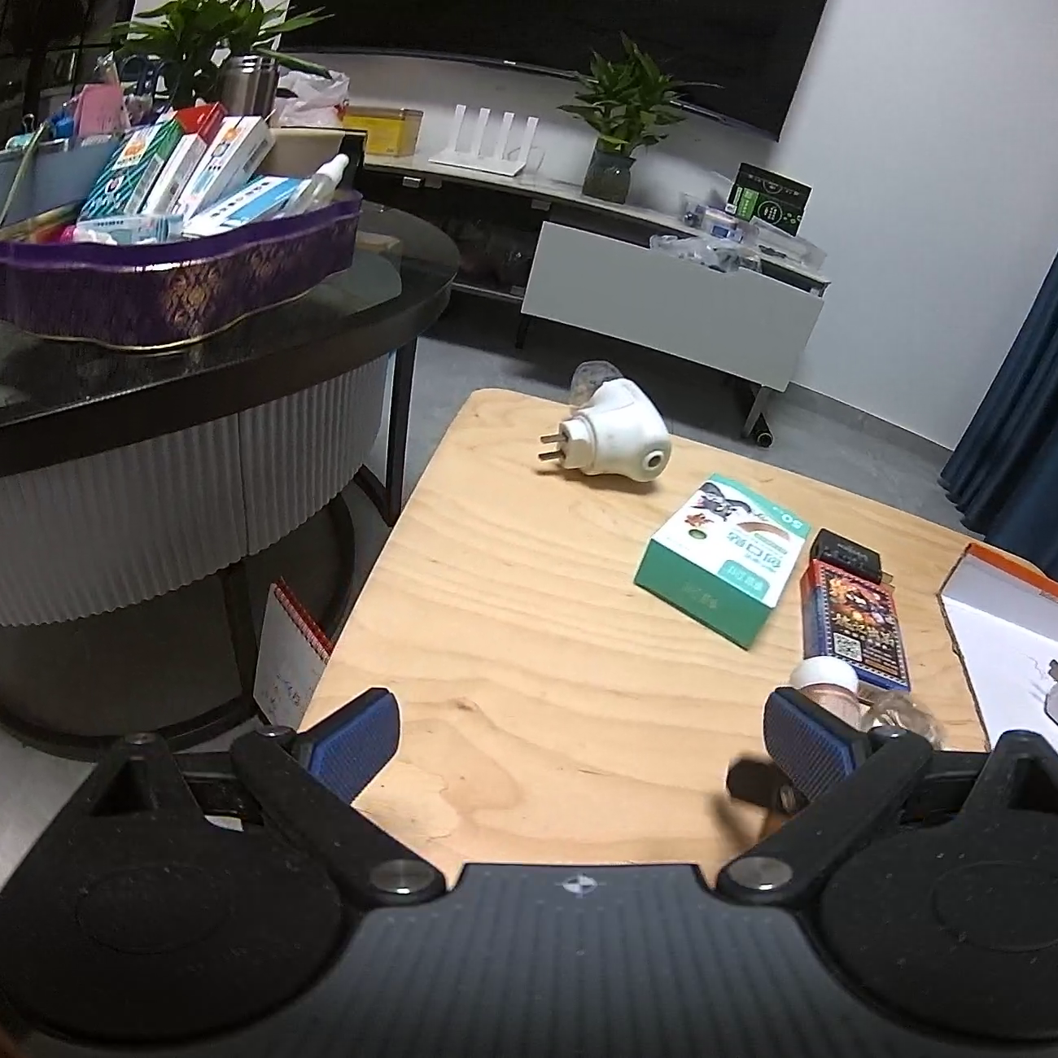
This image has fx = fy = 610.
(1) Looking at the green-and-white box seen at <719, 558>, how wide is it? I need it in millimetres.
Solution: About 68mm
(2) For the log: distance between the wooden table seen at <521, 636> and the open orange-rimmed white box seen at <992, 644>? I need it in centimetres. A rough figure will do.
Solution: About 34cm
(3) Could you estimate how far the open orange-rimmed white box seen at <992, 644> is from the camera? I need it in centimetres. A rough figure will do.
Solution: About 36cm
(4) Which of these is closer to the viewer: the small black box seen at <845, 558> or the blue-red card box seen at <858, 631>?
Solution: The blue-red card box
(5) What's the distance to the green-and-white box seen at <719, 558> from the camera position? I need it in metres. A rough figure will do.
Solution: About 0.30m
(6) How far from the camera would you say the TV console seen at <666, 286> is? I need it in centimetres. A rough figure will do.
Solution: About 113cm
